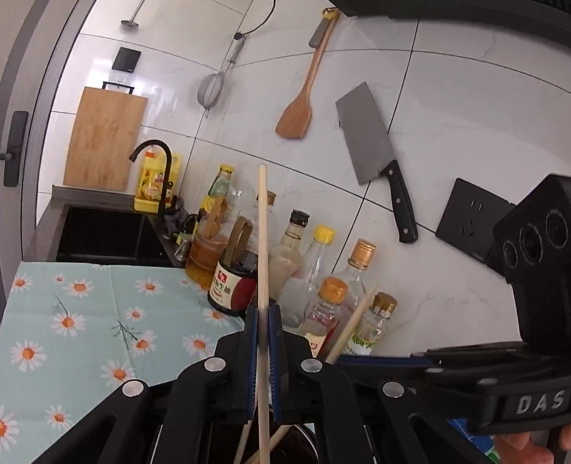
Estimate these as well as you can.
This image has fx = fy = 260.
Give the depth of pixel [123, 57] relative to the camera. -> About 0.647 meters from the camera.
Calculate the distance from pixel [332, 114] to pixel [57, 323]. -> I'd say 0.625 meters.
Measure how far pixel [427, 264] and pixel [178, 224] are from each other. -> About 0.716 meters, straight-line.
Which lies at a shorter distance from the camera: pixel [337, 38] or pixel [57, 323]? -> Pixel [57, 323].
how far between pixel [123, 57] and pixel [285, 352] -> Roughly 1.037 meters in a straight line.
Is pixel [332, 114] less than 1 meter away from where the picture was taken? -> yes
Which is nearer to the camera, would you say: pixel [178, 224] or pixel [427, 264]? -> That would be pixel [427, 264].
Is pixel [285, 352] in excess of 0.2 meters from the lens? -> no
